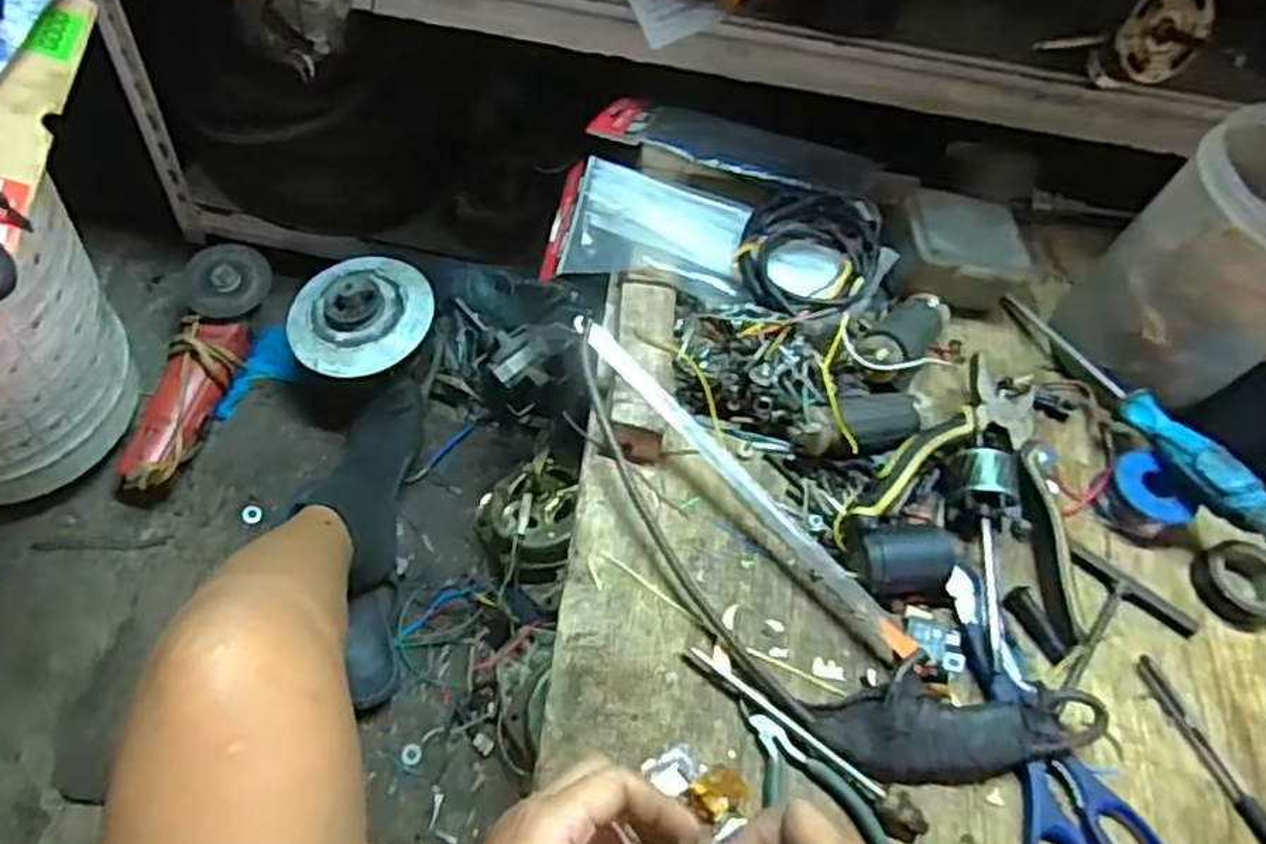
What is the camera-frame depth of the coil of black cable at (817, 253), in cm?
61.0
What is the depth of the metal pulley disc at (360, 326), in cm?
89.0
